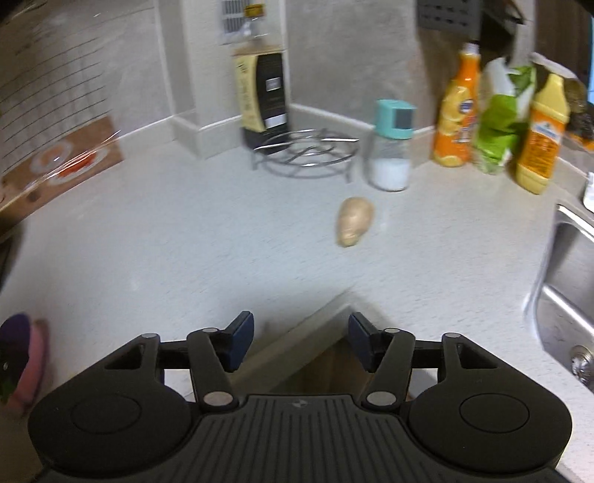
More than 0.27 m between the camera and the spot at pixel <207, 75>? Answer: Yes.
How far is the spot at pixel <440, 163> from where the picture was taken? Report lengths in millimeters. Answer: I'd say 417 mm.
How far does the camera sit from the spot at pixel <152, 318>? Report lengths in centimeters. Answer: Around 23.7 cm.
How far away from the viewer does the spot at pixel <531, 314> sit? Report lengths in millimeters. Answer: I'd say 209 mm.
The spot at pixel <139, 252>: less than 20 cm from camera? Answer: No.
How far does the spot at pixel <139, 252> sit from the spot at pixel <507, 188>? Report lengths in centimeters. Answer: Looks like 57.8 cm.
